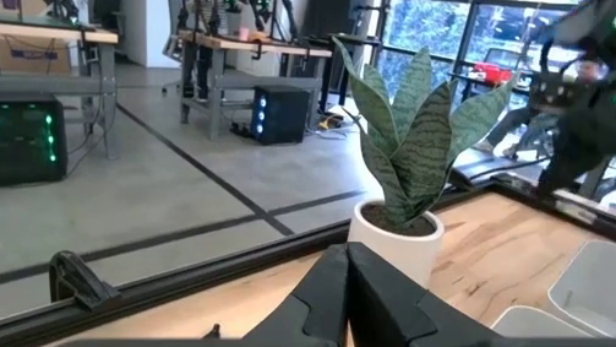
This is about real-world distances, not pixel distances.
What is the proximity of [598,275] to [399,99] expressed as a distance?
0.299 metres

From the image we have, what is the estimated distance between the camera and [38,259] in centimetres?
164.5

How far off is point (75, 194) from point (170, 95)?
260.7 cm

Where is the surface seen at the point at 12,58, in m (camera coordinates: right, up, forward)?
(-1.935, 0.753, 2.611)

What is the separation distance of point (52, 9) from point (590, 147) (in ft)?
9.370

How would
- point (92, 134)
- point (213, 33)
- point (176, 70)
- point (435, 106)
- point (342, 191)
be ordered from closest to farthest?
point (435, 106) → point (342, 191) → point (92, 134) → point (213, 33) → point (176, 70)

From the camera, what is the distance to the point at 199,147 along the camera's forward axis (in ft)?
10.195

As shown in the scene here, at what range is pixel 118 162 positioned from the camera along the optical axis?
2.642 metres

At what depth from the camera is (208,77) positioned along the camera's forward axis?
327.6 centimetres

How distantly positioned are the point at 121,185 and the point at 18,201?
508 millimetres

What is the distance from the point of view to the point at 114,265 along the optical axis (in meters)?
1.659

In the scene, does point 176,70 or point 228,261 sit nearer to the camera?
point 228,261

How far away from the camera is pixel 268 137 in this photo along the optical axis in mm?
3418

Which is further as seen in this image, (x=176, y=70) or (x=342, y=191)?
(x=176, y=70)

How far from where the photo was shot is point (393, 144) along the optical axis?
0.363 meters

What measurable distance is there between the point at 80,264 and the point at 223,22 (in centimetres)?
326.5

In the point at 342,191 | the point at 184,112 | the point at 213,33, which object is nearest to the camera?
the point at 342,191

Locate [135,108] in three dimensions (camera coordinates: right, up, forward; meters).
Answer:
(-1.668, 0.624, 3.852)

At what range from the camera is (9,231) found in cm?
179.8

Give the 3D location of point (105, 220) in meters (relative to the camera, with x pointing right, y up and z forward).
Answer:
(-1.017, -0.235, 1.980)

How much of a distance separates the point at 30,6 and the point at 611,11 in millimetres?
2919

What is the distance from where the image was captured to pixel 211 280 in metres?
0.379

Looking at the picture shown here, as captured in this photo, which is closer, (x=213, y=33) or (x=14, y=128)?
(x=14, y=128)
